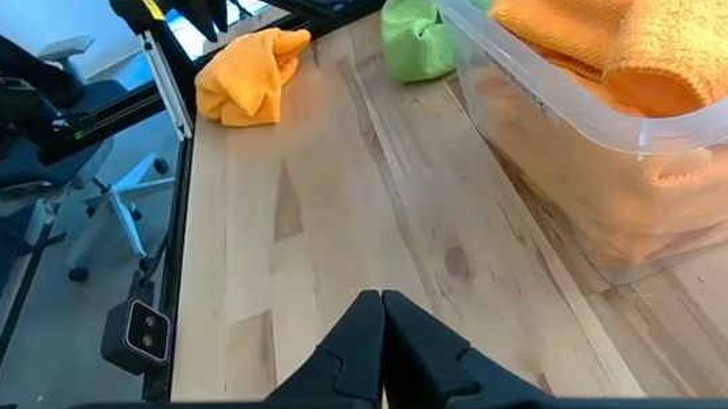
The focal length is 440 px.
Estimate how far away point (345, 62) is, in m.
0.573
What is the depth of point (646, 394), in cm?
24.3
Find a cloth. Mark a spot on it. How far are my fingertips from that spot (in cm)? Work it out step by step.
Where the fingertips would meet: at (387, 309), depth ≈ 10.9 cm
Cloth: at (251, 68), depth ≈ 52.6 cm
Ahead = object depth − fingertip depth = 52.6 − 10.9 = 41.7 cm
Right of the fingertips ≈ -12.1 cm
Down from the fingertips ≈ -21.5 cm
Straight-line distance = √(ahead² + right² + down²) = √(41.7² + (-12.1)² + (-21.5)²) = 48.5 cm
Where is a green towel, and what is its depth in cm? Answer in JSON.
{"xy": [419, 55], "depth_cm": 46.5}
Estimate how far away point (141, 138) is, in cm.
214.9
